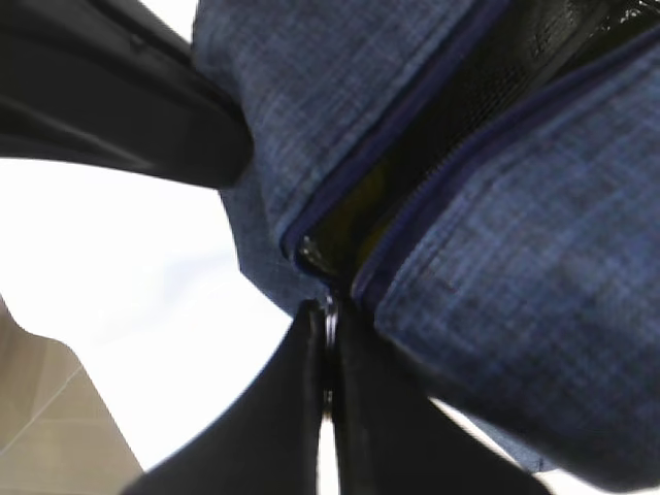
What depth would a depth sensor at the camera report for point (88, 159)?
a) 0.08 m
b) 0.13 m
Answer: b)
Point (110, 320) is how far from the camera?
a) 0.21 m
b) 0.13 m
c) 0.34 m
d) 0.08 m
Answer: c)
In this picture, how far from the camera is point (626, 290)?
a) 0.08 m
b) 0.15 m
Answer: a)
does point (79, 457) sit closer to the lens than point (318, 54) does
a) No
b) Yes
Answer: a)
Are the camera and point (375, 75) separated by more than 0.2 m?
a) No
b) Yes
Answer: a)
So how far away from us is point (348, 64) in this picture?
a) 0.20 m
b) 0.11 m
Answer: b)
